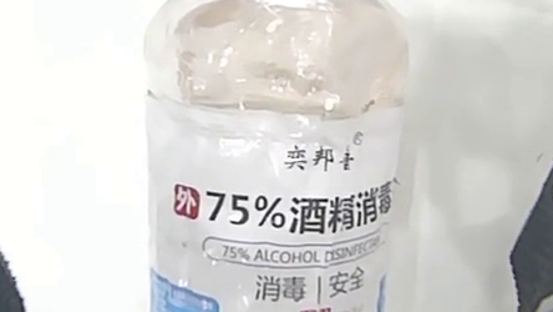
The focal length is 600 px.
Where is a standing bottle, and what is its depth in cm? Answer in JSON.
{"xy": [274, 216], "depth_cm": 13.0}
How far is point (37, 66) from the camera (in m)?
0.20
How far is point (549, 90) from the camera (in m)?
0.17
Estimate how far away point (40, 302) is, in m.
0.23
